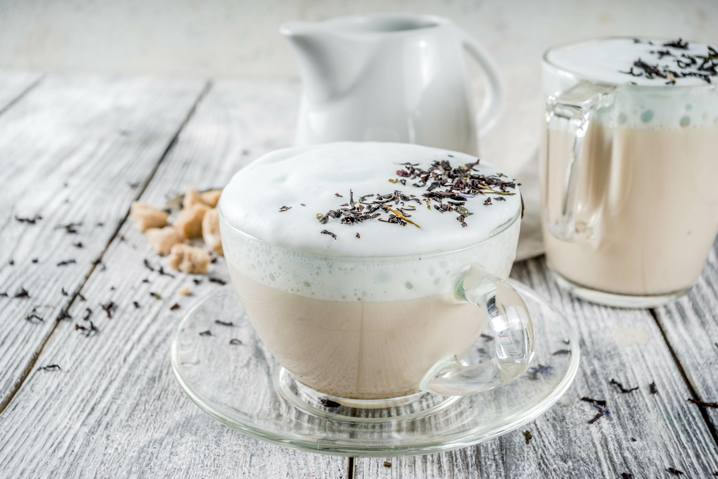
From the lens, the spot at (304, 173) is about 36.8 cm away.
The glass mug at (385, 329) has a depth from the camera of 34.6 cm.
The estimated depth of the white ceramic pitcher at (391, 80) from the camera is 49.7 cm.
Comparing how far the spot at (581, 186) and the spot at (322, 357) are from the camera, the farther is the spot at (581, 186).
The z-distance from the camera to the spot at (543, 365) is 39.2 cm.
The 3D distance between the spot at (543, 365) and the white ceramic pitcher at (391, 80) comes to 17.5 cm.
Relative to the camera, the glass saucer at (343, 424) sits at a depth of 36.1 cm.
